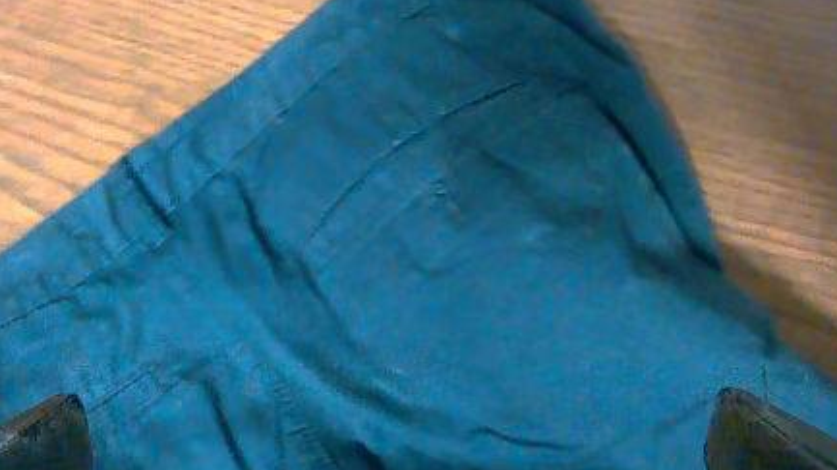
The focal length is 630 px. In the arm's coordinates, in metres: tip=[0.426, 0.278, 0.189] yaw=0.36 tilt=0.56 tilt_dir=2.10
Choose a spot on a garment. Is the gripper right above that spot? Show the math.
Garment: at (383, 312)
Spot straight below the gripper: (435, 350)
Gap right in the picture ≈ -0.021 m
Gap up in the picture ≈ 0.015 m
Picture right, in the arm's axes = (cos(yaw), sin(yaw)) = (cos(0.36), sin(0.36)) = (0.936, 0.352)
Picture up, in the arm's axes = (-sin(yaw), cos(yaw)) = (-0.352, 0.936)
Move = gap right × picture right + gap up × picture up = -0.021 × (0.936, 0.352) + 0.015 × (-0.352, 0.936) = (-0.025, 0.007) m
New position = tip + move = (0.426, 0.278) + (-0.025, 0.007) = (0.401, 0.285) m
Distance to move = √((-0.025)² + 0.007²) = 0.026 m
Lined up (within 0.02 m)? 0.026 ≥ 0.02, so no
